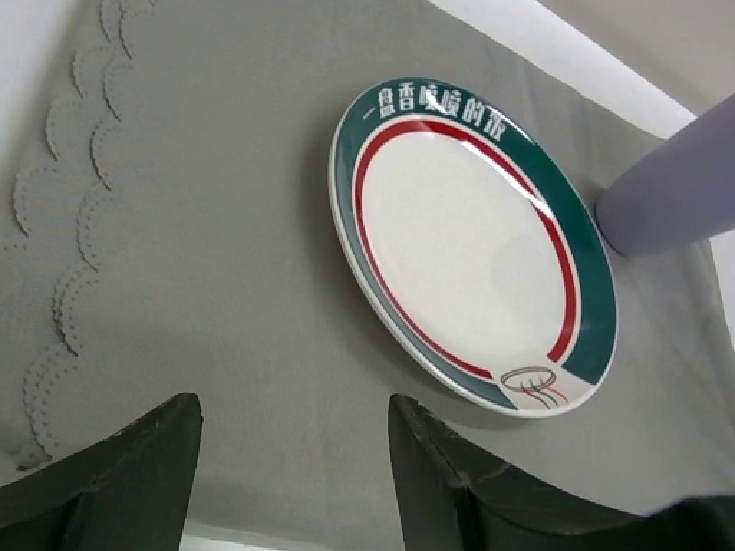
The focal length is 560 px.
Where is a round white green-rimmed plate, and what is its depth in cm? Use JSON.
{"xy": [471, 243], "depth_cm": 31.7}
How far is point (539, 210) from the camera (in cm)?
35.4
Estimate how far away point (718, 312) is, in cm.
42.9
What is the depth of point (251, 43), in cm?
28.2
